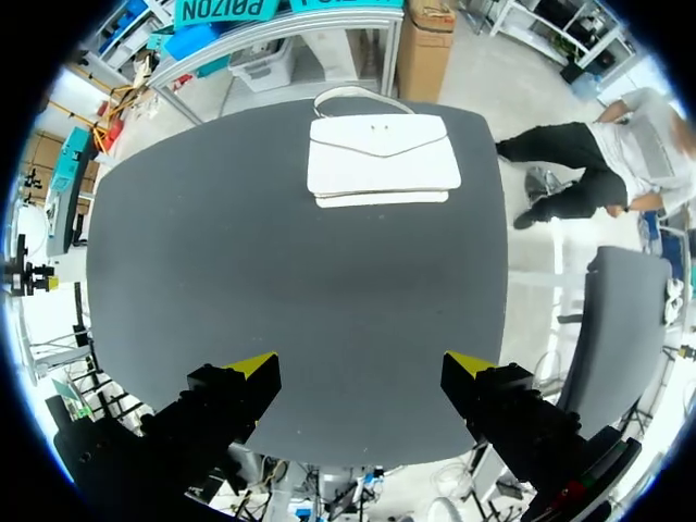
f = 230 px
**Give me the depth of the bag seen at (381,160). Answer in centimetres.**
In this image, the depth of the bag seen at (381,160) is roughly 26.8 cm.

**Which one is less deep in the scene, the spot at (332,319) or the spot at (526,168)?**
When the spot at (332,319) and the spot at (526,168) are compared by distance to the camera, the closer is the spot at (332,319).

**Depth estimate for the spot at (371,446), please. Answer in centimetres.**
The camera sees the spot at (371,446) at a depth of 32.6 cm.

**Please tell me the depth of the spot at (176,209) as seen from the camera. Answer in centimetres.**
Seen from the camera, the spot at (176,209) lies at a depth of 33.6 cm.

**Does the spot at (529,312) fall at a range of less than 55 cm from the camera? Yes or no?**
no

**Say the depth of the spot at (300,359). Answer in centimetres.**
Seen from the camera, the spot at (300,359) lies at a depth of 33.0 cm.

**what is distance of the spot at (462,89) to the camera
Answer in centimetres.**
The depth of the spot at (462,89) is 105.8 cm.

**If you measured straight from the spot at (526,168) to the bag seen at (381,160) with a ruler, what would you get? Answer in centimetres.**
The spot at (526,168) and the bag seen at (381,160) are 137.2 cm apart.

